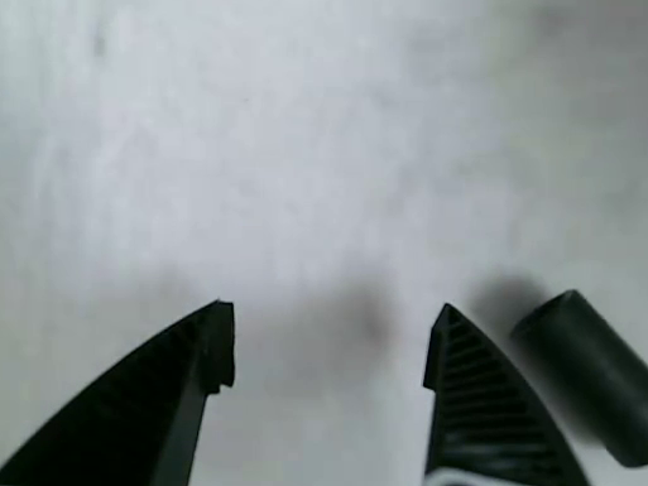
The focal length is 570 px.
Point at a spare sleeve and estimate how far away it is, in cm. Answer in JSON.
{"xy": [599, 371], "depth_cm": 12.4}
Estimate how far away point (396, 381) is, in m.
0.137
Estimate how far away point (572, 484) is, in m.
0.080
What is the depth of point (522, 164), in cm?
14.4
